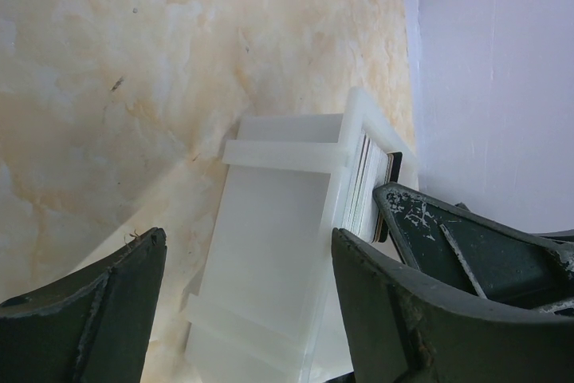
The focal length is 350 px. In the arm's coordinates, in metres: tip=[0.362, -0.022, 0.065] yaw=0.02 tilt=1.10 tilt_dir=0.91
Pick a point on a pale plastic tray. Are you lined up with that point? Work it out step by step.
Pale plastic tray: at (265, 338)
Spot straight below the gripper: (172, 221)
Error right in the image ~ 0.005 m
Error up in the image ~ -0.047 m
Image right, in the arm's axes = (cos(yaw), sin(yaw)) = (cos(0.02), sin(0.02)) = (1.000, 0.020)
Image up, in the arm's axes = (-sin(yaw), cos(yaw)) = (-0.020, 1.000)
Move = error right * image right + error up * image up = 0.005 * (1.000, 0.020) + (-0.047) * (-0.020, 1.000) = (0.006, -0.047) m
New position = tip + move = (0.362, -0.022) + (0.006, -0.047) = (0.368, -0.069) m
Distance to move = sqrt(0.006**2 + (-0.047)**2) = 0.047 m
Lined up (within 0.02 m)? 0.047 >= 0.02, so no
